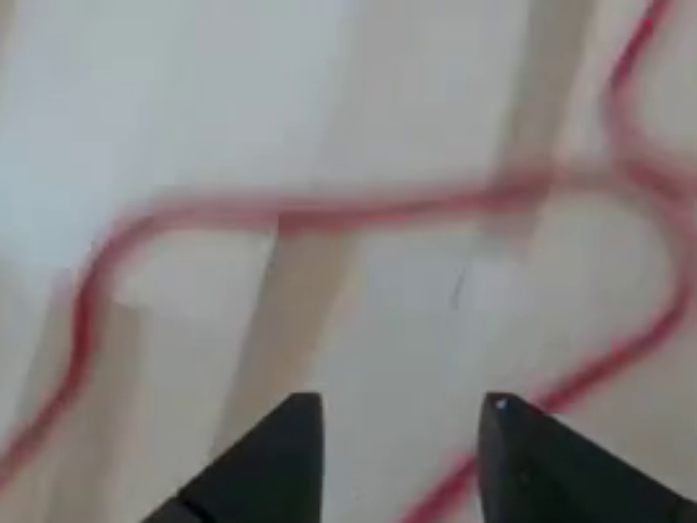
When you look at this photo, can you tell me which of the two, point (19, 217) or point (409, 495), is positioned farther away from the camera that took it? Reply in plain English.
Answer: Point (19, 217), I'd say.
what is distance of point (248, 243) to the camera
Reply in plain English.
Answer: Close to 0.154 m.
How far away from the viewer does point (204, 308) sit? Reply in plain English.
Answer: The depth is 0.155 m.
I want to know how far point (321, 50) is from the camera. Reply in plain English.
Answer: About 0.156 m.
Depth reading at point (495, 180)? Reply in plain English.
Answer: Estimated at 0.143 m.
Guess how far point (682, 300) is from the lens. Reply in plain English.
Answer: 0.131 m, roughly.
